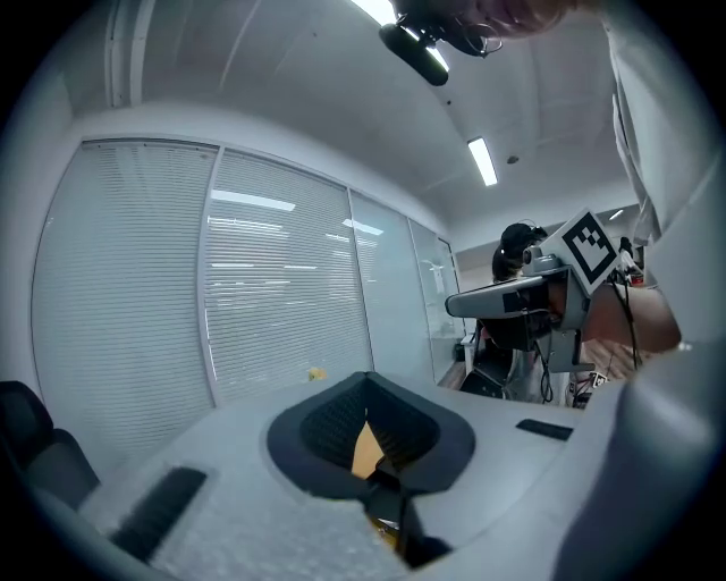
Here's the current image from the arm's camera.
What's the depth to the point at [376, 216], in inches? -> 69.7 inches
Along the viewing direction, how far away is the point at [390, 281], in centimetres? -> 172.2 centimetres
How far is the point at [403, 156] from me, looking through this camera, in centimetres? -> 256.9 centimetres
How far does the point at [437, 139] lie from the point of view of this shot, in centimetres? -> 196.9 centimetres
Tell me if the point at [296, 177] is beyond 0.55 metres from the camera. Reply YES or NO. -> YES
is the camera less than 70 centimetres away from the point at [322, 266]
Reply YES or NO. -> NO
